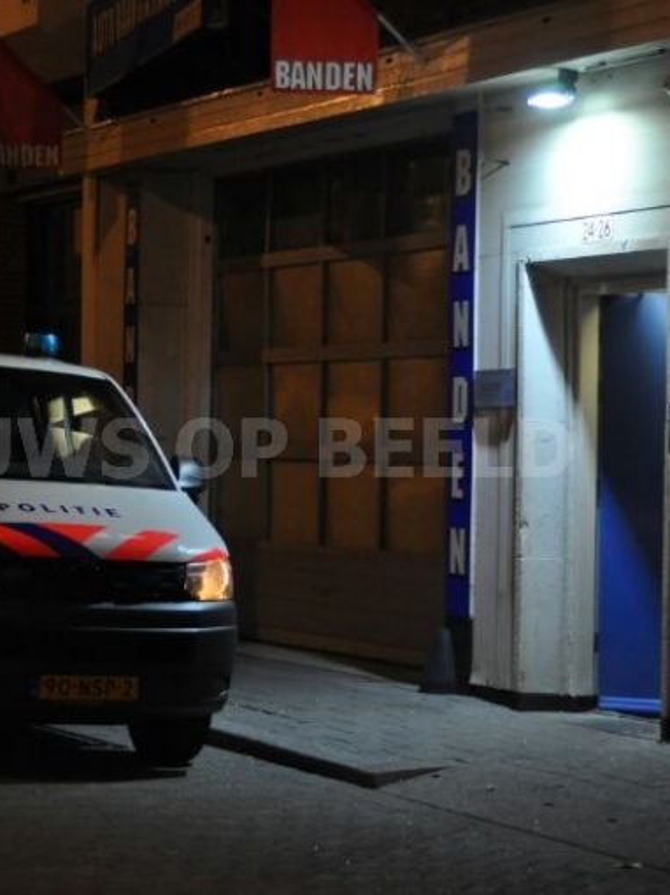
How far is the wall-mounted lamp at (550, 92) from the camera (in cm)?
1130.5
